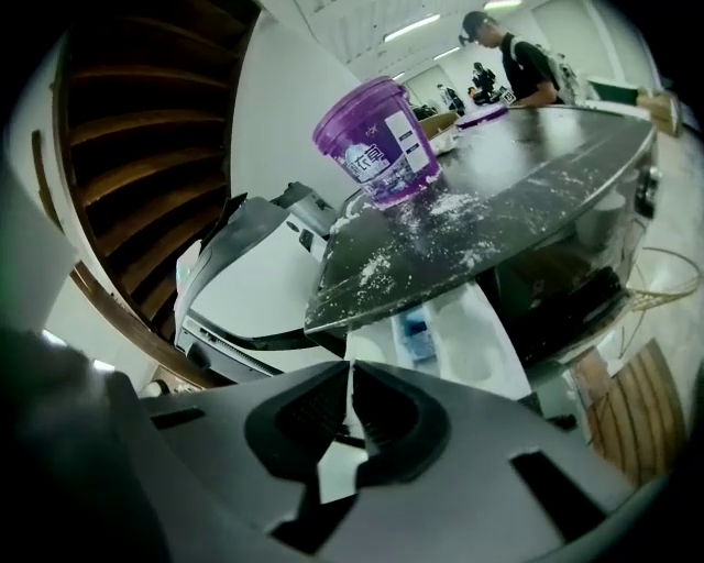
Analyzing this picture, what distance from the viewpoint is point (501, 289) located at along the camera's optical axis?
103mm

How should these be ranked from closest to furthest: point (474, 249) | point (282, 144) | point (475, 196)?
point (474, 249), point (475, 196), point (282, 144)

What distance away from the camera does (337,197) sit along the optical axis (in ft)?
4.483

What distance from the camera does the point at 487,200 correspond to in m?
0.119

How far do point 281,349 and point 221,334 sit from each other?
178 mm

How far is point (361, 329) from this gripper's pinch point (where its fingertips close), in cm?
8.8

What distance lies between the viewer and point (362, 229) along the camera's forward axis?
278 mm

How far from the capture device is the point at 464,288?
0.142 m

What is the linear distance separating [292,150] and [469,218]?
150.2 centimetres

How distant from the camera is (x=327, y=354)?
1.554 feet

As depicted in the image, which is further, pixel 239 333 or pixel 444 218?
pixel 239 333

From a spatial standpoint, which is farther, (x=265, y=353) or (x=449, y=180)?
(x=265, y=353)

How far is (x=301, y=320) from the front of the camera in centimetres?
42.5

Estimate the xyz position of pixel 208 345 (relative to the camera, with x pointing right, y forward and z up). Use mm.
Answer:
(-452, 406, -214)

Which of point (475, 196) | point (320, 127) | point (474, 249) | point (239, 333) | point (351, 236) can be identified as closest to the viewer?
point (474, 249)

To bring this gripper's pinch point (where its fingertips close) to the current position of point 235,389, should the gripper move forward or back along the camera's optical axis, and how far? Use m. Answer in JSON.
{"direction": "back", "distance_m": 0.054}

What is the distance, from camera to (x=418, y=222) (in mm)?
176

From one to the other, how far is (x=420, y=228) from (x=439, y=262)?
62mm

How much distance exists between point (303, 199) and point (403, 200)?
0.912 meters

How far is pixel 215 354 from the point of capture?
43.3cm

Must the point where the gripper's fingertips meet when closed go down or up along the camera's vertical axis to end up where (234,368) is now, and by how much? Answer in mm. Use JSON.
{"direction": "down", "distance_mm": 275}

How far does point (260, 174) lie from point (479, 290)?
1683 millimetres

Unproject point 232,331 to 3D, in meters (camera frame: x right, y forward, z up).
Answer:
(-0.327, 0.388, -0.147)

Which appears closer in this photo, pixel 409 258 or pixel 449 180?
pixel 409 258

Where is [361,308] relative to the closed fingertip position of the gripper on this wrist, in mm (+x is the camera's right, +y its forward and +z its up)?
(16, 44, 25)

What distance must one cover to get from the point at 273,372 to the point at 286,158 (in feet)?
4.864

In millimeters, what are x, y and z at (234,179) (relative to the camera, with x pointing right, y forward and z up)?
(-1070, 1203, 904)
